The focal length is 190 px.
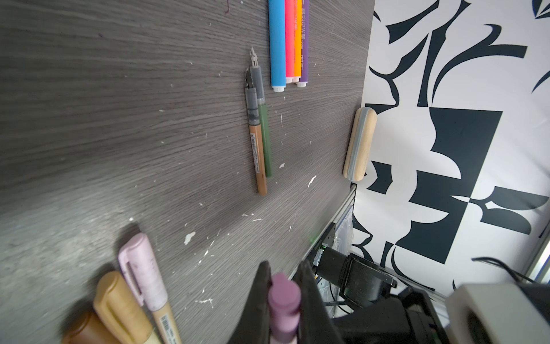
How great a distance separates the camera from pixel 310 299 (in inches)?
2.68

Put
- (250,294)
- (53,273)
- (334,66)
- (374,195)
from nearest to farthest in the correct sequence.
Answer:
(250,294) < (53,273) < (334,66) < (374,195)

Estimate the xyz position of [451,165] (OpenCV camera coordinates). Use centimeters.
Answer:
(44.8, 0.4, 50.6)

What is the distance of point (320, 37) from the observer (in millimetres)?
276

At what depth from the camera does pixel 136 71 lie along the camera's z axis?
112 millimetres

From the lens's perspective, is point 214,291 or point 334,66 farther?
point 334,66

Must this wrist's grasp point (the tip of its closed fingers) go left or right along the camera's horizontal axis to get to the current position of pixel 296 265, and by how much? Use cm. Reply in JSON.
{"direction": "right", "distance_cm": 2.9}

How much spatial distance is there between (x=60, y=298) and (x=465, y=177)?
2.339 feet

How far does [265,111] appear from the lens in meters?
0.193

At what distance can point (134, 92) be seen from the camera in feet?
0.371

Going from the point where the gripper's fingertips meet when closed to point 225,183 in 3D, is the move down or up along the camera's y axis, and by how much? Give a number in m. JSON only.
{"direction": "up", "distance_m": 0.034}

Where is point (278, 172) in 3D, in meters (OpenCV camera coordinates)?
(-0.004, 0.010, 0.257)

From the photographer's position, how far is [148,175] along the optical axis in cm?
12.8

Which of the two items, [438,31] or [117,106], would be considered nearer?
[117,106]

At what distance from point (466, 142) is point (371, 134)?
0.226m

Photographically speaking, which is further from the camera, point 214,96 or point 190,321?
point 190,321

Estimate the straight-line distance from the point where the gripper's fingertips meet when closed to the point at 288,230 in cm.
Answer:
22.8

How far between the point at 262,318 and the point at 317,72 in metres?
0.297

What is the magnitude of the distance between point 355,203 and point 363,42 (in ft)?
1.561

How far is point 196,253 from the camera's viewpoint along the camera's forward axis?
0.173 metres

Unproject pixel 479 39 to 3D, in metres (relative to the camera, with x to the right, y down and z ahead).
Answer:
(0.433, -0.254, 0.418)

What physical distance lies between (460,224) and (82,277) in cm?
74.6

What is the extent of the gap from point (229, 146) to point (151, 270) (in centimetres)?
10.5

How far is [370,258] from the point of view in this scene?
0.721 m

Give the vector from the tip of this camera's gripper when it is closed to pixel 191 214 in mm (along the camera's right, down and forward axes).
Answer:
(-75, -12, 67)

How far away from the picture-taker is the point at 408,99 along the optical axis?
52.0 cm

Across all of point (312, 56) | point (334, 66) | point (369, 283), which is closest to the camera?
point (312, 56)
